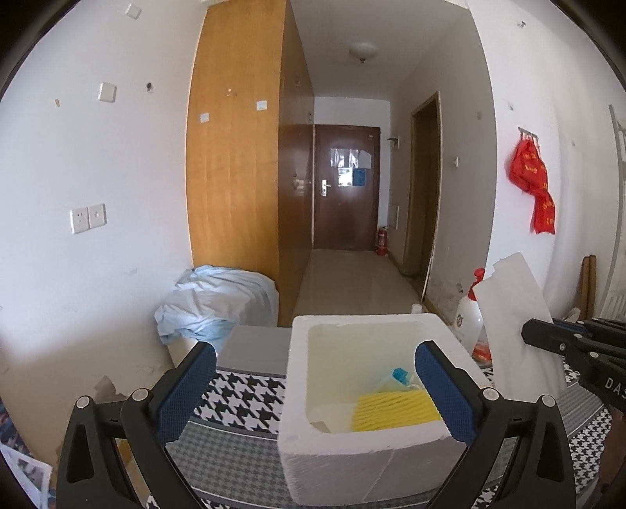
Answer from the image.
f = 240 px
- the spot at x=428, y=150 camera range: 225.8 centimetres
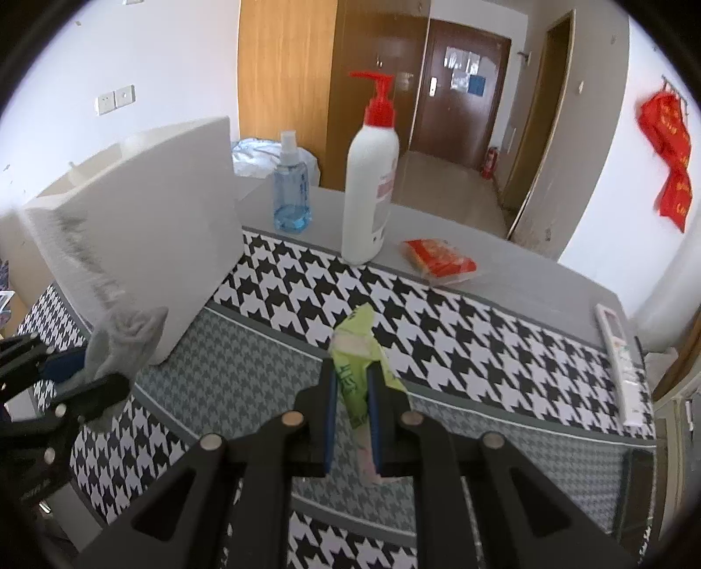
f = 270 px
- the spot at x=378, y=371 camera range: 11.1 centimetres
